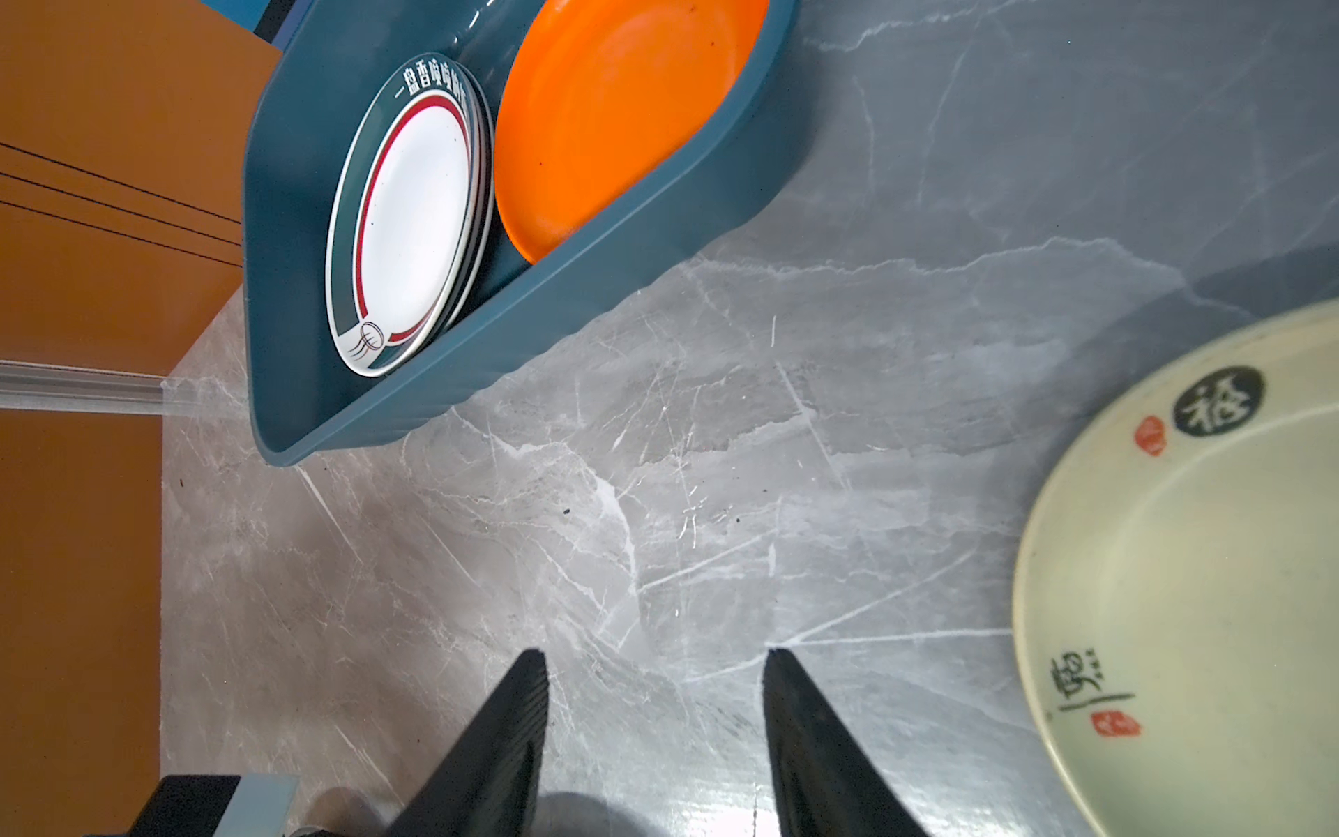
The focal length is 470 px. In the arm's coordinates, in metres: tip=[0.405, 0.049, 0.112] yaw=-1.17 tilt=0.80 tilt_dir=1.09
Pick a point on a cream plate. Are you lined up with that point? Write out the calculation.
Cream plate: pixel (1178, 577)
Spot straight below the gripper: (793, 576)
Error right in the image ≈ 0.101 m
Error up in the image ≈ 0.012 m
Image right, in the arm's axes = (cos(yaw), sin(yaw)) = (cos(-1.17), sin(-1.17)) = (0.390, -0.921)
Image up, in the arm's axes = (-sin(yaw), cos(yaw)) = (0.921, 0.390)
Move = error right * image right + error up * image up = 0.101 * (0.390, -0.921) + 0.012 * (0.921, 0.390) = (0.050, -0.088) m
Goal = tip + move = (0.405, 0.049) + (0.050, -0.088) = (0.455, -0.039) m
Length of the move = sqrt(0.050^2 + (-0.088)^2) = 0.101 m
Lined up (within 0.02 m)? 0.101 >= 0.02, so no
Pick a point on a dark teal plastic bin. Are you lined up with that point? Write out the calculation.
Dark teal plastic bin: pixel (653, 219)
Spot straight below the gripper: (793, 576)
Error right in the image ≈ -0.021 m
Error up in the image ≈ 0.110 m
Image right, in the arm's axes = (cos(yaw), sin(yaw)) = (cos(-1.17), sin(-1.17)) = (0.390, -0.921)
Image up, in the arm's axes = (-sin(yaw), cos(yaw)) = (0.921, 0.390)
Move = error right * image right + error up * image up = -0.021 * (0.390, -0.921) + 0.110 * (0.921, 0.390) = (0.093, 0.062) m
Goal = tip + move = (0.405, 0.049) + (0.093, 0.062) = (0.498, 0.111) m
Length of the move = sqrt(0.093^2 + 0.062^2) = 0.112 m
Lined up (within 0.02 m)? 0.112 >= 0.02, so no
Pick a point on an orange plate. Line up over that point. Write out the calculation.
Orange plate: pixel (625, 74)
Spot straight below the gripper: (793, 576)
Error right in the image ≈ -0.065 m
Error up in the image ≈ 0.209 m
Image right, in the arm's axes = (cos(yaw), sin(yaw)) = (cos(-1.17), sin(-1.17)) = (0.390, -0.921)
Image up, in the arm's axes = (-sin(yaw), cos(yaw)) = (0.921, 0.390)
Move = error right * image right + error up * image up = -0.065 * (0.390, -0.921) + 0.209 * (0.921, 0.390) = (0.167, 0.141) m
Goal = tip + move = (0.405, 0.049) + (0.167, 0.141) = (0.572, 0.190) m
Length of the move = sqrt(0.167^2 + 0.141^2) = 0.219 m
Lined up before moving (within 0.02 m)? 0.219 >= 0.02, so no
